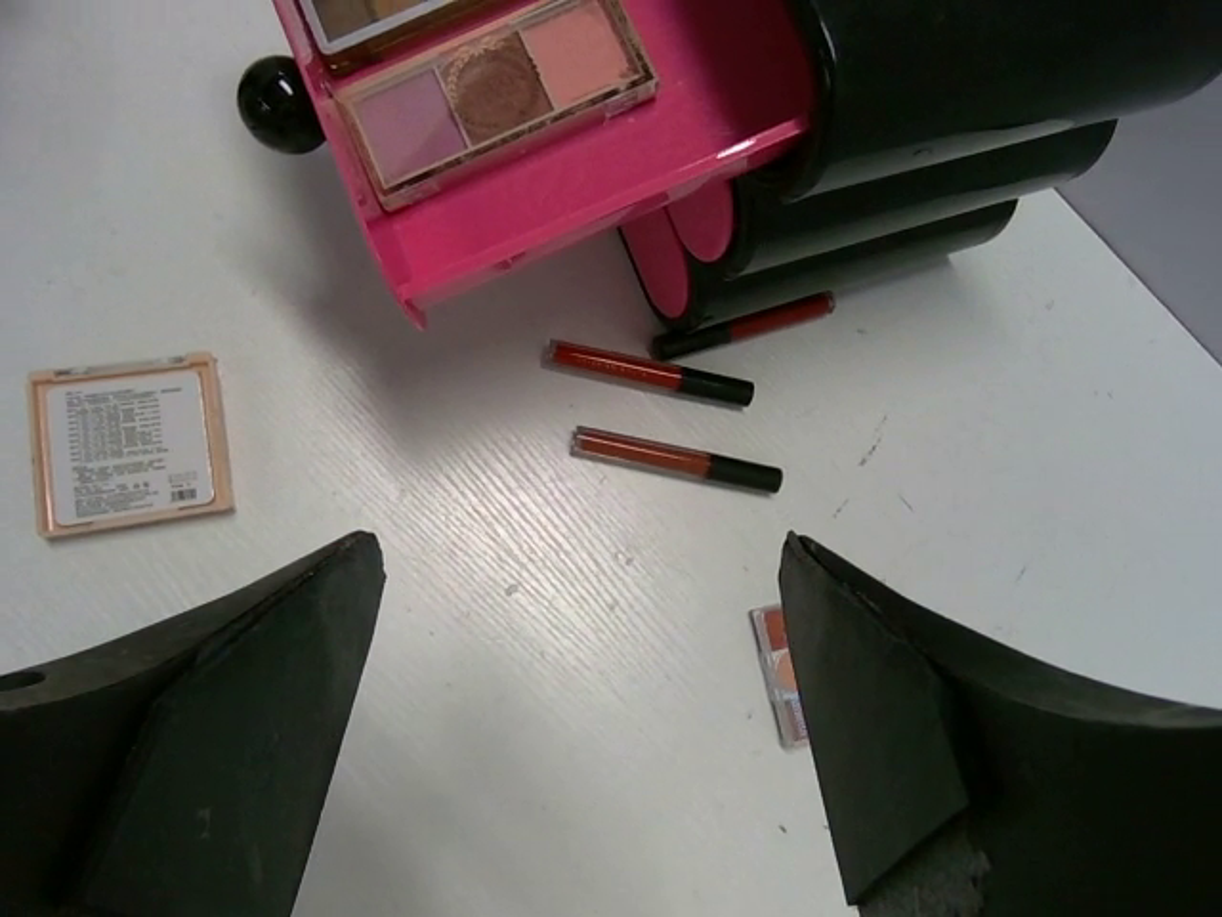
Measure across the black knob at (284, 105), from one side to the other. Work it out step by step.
Actual span: about 2.4 cm
Opposite edges: (243, 121), (309, 96)
Apparent span = sqrt((309 - 243)^2 + (121 - 96)^2) = 71 px
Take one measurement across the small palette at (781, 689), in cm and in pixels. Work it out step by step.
Actual span: about 6.6 cm
Opposite edges: (765, 607), (794, 748)
Apparent span = sqrt((794 - 765)^2 + (748 - 607)^2) = 144 px
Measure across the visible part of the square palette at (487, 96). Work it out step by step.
Actual span: about 10.3 cm
Opposite edges: (361, 151), (634, 33)
Apparent span = sqrt((634 - 361)^2 + (151 - 33)^2) = 297 px
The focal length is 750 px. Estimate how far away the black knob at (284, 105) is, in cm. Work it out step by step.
Depth = focal length * actual span / apparent span = 750 * 2.4 / 71 = 25.4 cm
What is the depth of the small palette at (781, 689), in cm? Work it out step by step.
Depth = focal length * actual span / apparent span = 750 * 6.6 / 144 = 34.4 cm
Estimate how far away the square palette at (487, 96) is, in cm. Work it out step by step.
Depth = focal length * actual span / apparent span = 750 * 10.3 / 297 = 26.0 cm
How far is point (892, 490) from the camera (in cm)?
39.3
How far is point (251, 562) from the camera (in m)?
0.315
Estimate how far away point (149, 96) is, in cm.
35.0
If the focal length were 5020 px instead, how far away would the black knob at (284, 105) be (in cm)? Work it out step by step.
Depth = focal length * actual span / apparent span = 5020 * 2.4 / 71 = 169.7 cm
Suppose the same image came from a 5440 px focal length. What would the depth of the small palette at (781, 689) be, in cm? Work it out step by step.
Depth = focal length * actual span / apparent span = 5440 * 6.6 / 144 = 249.3 cm
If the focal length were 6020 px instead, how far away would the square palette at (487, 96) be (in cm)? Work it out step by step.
Depth = focal length * actual span / apparent span = 6020 * 10.3 / 297 = 208.8 cm
